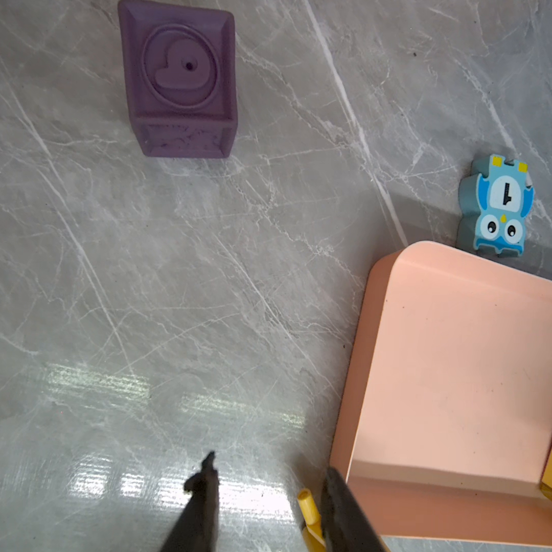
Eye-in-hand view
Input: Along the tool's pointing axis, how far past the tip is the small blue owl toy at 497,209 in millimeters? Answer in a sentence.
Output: The along-axis distance from the fingertips to the small blue owl toy at 497,209 works out to 200 millimetres.
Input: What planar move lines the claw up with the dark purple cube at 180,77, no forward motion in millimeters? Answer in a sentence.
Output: The in-plane displacement between the gripper axis and the dark purple cube at 180,77 amounts to 48 millimetres to the left and 101 millimetres up.
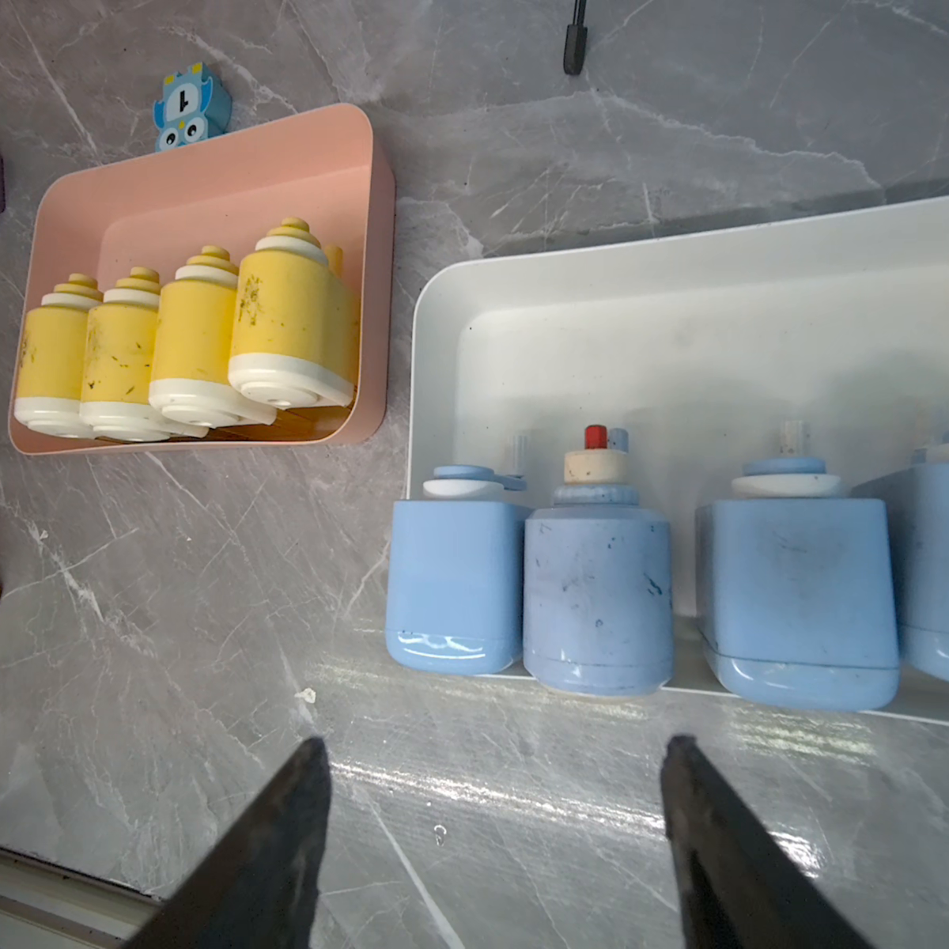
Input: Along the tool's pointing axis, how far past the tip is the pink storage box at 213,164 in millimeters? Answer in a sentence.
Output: The along-axis distance from the fingertips to the pink storage box at 213,164 works out to 335 millimetres.
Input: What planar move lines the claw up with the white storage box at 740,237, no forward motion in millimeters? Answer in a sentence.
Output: The in-plane displacement between the gripper axis and the white storage box at 740,237 amounts to 105 millimetres to the right and 66 millimetres up.
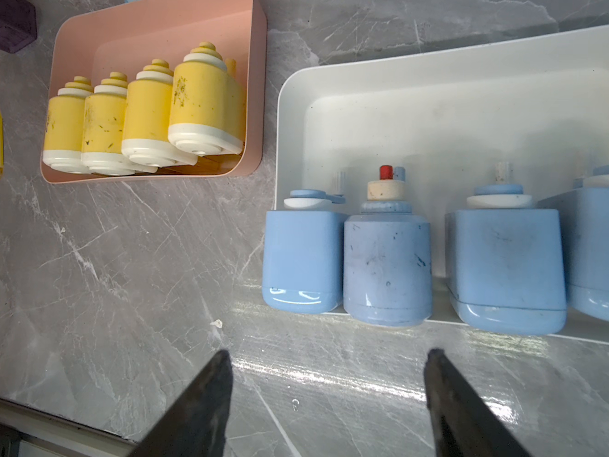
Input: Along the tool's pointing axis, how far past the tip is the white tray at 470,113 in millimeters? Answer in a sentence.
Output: The along-axis distance from the fingertips to the white tray at 470,113 works out to 194 millimetres.
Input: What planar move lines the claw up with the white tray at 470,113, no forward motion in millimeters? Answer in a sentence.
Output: The in-plane displacement between the gripper axis and the white tray at 470,113 amounts to 115 millimetres to the right and 27 millimetres up.
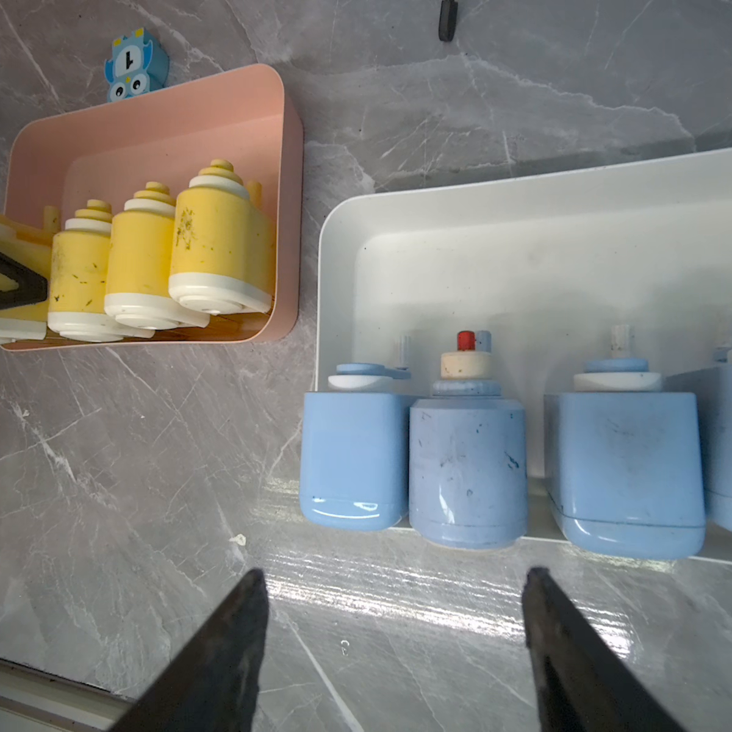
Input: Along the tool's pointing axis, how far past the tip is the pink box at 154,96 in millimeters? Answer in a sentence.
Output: The along-axis distance from the fingertips to the pink box at 154,96 works out to 306 millimetres.
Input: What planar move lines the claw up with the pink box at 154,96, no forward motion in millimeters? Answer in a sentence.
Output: The in-plane displacement between the gripper axis and the pink box at 154,96 amounts to 192 millimetres to the left and 115 millimetres up.
